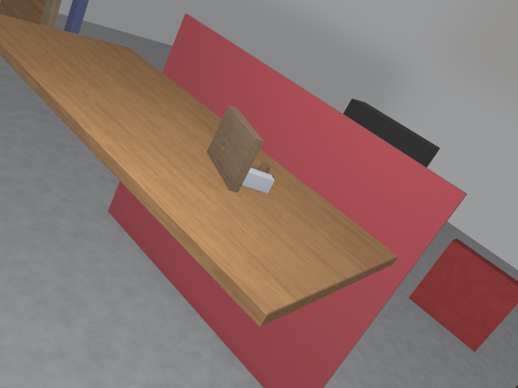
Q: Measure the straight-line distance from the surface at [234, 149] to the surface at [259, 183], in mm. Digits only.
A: 108
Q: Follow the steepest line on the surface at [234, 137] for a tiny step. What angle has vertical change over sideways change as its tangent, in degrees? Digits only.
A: 90
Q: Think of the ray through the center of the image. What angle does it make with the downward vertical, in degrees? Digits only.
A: 68
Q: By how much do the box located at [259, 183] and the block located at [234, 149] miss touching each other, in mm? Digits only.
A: 15
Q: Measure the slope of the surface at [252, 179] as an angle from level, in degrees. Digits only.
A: 89
